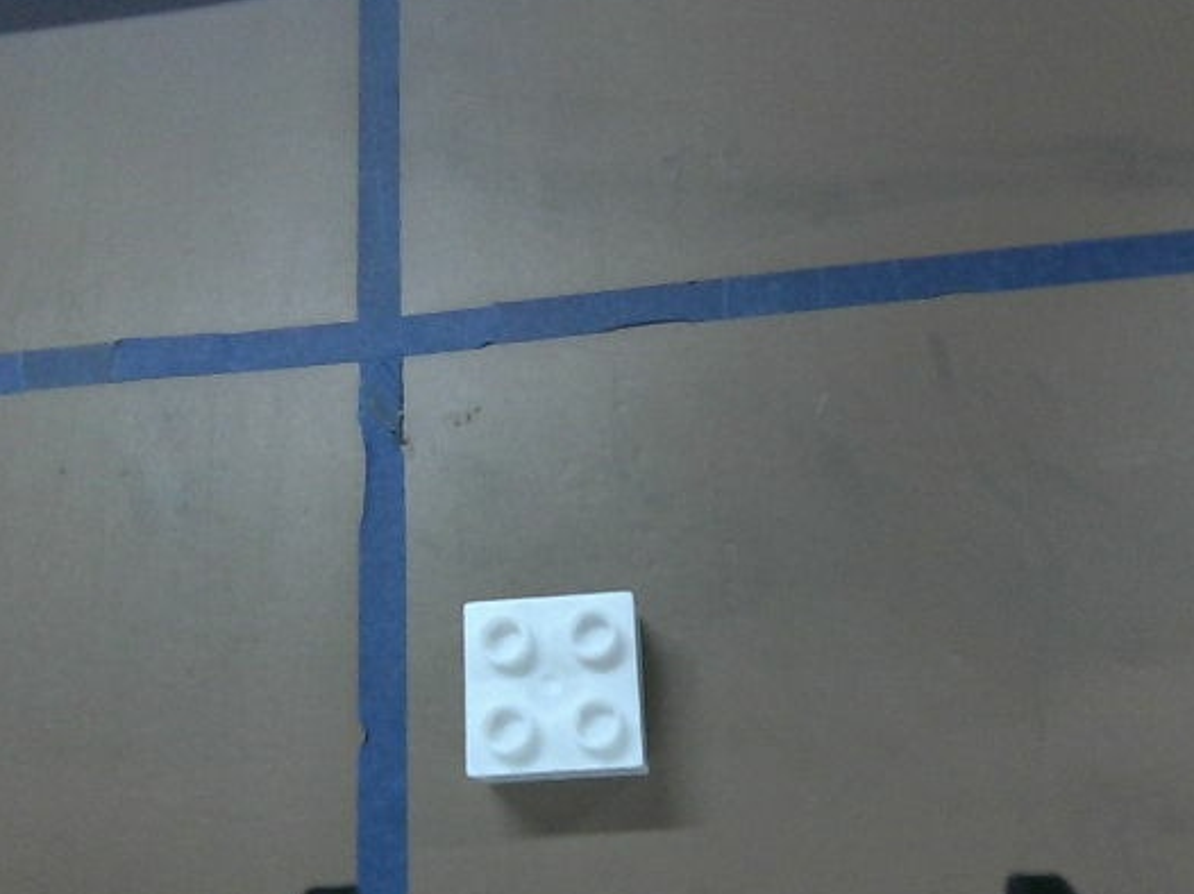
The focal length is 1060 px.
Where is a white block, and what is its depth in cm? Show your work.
Position in the image: (552, 663)
Edge pixels: (548, 598), (556, 777)
Size in the image = sqrt((556 - 548)**2 + (777 - 598)**2) = 179 px
Real size ~ 3.2 cm
Distance = focal length * real size / size in the image = 1060 * 3.2 / 179 = 18.9 cm
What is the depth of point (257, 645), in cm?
21.8
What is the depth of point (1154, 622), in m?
0.200
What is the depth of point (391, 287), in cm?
23.8
